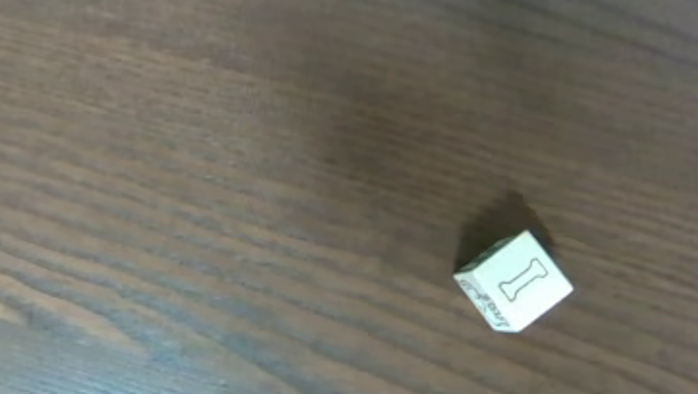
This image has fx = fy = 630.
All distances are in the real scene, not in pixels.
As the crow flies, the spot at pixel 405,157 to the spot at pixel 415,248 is 43 mm.
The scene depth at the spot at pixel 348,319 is 285 mm.
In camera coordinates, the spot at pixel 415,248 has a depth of 294 mm.
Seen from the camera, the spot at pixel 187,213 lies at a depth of 285 mm.
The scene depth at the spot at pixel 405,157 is 302 mm.
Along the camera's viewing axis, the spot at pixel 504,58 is 317 mm out.
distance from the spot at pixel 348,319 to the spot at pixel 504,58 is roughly 145 mm
